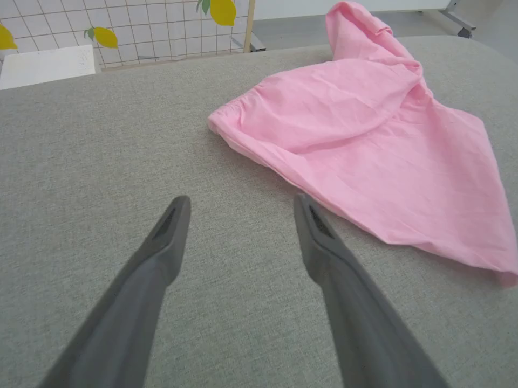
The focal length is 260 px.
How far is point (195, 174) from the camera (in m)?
0.226
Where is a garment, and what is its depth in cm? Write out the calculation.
Position in the image: (341, 122)
Edge pixels: (289, 71), (517, 247)
Size in pixels = √((517 - 289)² + (247 - 71)²) = 288 px
True size ≈ 23.3 cm
Depth = focal length × true size / size in pixels = 260 × 23.3 / 288 = 21.0 cm
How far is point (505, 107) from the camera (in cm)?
34.1
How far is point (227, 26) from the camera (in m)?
0.803
